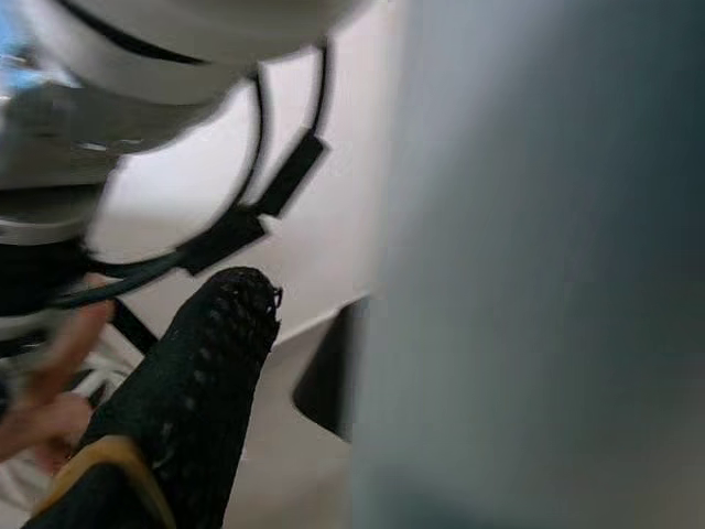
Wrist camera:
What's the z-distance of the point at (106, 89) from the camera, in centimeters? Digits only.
11.2

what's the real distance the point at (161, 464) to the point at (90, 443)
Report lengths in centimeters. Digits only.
1.0

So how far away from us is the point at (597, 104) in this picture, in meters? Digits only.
0.074

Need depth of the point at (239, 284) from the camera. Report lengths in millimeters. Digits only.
90

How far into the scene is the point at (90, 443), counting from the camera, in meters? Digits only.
0.060

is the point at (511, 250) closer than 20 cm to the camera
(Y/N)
Y.

